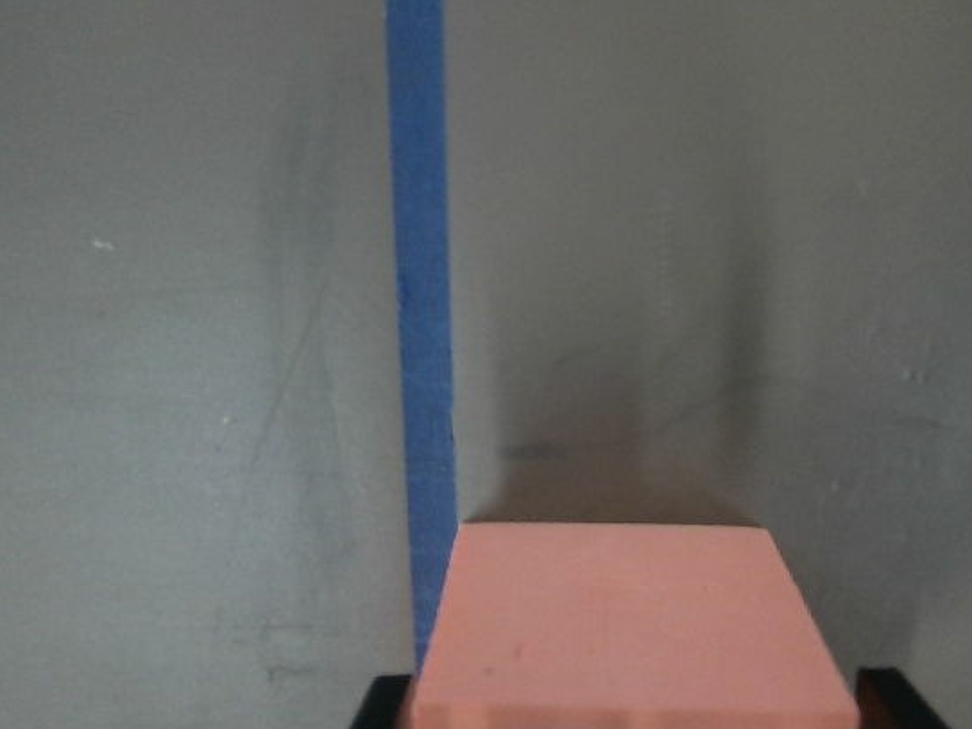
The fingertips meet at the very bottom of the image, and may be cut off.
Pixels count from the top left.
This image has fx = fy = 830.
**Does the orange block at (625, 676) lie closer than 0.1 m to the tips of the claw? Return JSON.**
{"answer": true}

